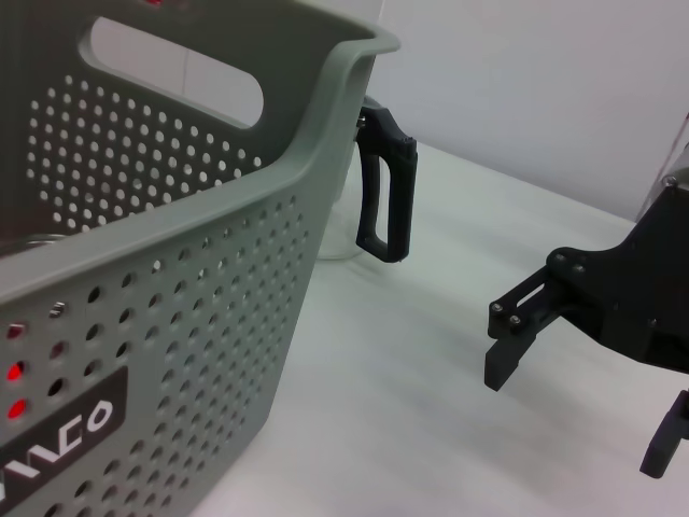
the spot at pixel column 341, row 335 depth: 16.5 inches
the spot at pixel column 51, row 376 to the spot at pixel column 321, row 108 straight line: 4.4 inches
depth offset the spot at pixel column 678, row 134 relative to the spot at pixel column 51, row 376: 23.9 inches
the spot at pixel column 634, row 156 camera depth: 30.8 inches
the spot at pixel column 543, row 495 depth: 13.2 inches
more remote of the spot at pixel column 321, row 108 and the spot at pixel column 446, row 294: the spot at pixel column 446, row 294
the spot at pixel column 634, row 156 to the spot at pixel column 341, row 335 dist: 21.0 inches
the spot at pixel column 678, row 134 to the spot at pixel column 543, row 495 straight line: 22.5 inches
